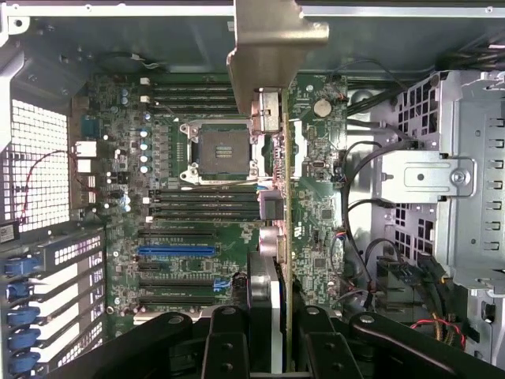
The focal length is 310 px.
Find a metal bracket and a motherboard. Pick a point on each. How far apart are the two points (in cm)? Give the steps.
Metal bracket: pixel (418, 177), depth ≈ 28.3 cm
Motherboard: pixel (185, 166), depth ≈ 36.4 cm
Gap across the image ≈ 23.2 cm
Depth gap = 36.4 - 28.3 = 8.1 cm
Distance = √(gap across the image² + depth gap²) = √(23.2² + 8.1²) = 24.6 cm
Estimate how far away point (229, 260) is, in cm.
37.0
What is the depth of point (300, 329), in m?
0.099
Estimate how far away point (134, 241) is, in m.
0.371
